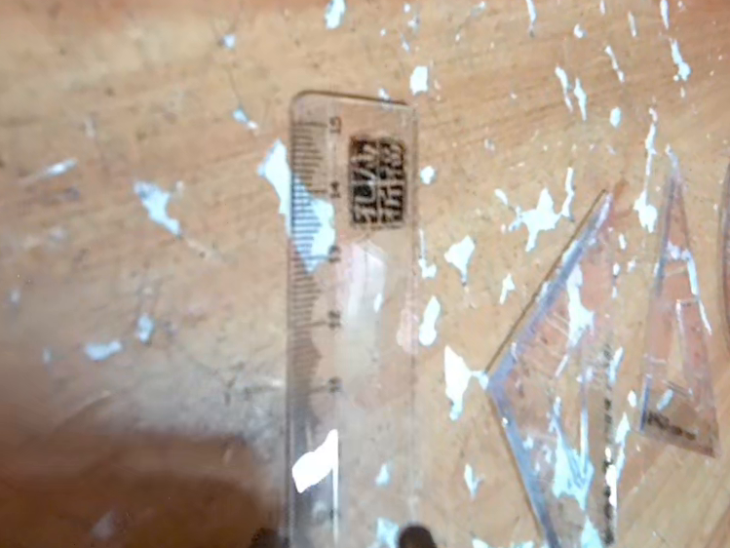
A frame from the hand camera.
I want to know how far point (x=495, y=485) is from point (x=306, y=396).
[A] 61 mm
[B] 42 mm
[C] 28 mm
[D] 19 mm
A
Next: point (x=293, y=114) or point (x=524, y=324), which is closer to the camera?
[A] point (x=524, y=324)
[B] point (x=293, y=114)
B
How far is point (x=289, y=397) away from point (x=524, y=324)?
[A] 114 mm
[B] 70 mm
B
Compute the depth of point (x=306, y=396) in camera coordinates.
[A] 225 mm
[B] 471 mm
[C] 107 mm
C
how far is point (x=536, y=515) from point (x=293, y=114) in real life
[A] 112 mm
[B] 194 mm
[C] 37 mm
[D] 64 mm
A
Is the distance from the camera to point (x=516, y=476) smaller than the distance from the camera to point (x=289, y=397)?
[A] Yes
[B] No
B
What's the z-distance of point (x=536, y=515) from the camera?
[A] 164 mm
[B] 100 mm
A
